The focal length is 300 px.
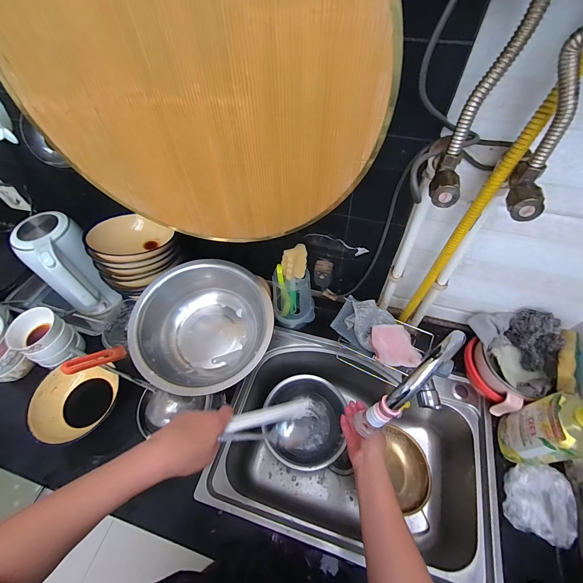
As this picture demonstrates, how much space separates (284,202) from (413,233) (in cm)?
24.7

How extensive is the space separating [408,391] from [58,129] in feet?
1.94

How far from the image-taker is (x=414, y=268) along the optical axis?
64.6 centimetres

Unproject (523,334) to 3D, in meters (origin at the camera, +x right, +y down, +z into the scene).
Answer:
(0.493, 0.091, 0.630)

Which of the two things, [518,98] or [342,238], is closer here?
[518,98]

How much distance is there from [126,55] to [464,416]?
869 mm

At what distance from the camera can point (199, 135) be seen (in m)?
0.39

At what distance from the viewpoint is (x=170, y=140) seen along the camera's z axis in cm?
39.7

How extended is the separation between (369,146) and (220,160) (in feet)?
0.67

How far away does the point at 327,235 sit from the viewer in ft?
2.12

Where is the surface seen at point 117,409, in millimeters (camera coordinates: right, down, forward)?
(-402, 274, 688)

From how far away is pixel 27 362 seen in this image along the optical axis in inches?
28.80

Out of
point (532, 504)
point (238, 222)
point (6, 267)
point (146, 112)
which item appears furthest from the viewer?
point (6, 267)

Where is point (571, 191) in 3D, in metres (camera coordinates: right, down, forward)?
(0.409, -0.146, 0.434)

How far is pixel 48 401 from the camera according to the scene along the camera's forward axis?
67.4 centimetres

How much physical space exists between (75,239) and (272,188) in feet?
1.91

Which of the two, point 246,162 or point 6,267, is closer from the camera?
point 246,162

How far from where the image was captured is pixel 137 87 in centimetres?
34.3

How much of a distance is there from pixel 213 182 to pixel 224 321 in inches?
14.04

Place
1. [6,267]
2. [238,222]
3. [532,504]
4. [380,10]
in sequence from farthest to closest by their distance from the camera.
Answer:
[6,267]
[532,504]
[238,222]
[380,10]

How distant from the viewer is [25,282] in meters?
0.89

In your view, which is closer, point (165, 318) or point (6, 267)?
point (165, 318)

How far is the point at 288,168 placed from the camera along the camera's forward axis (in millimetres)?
420
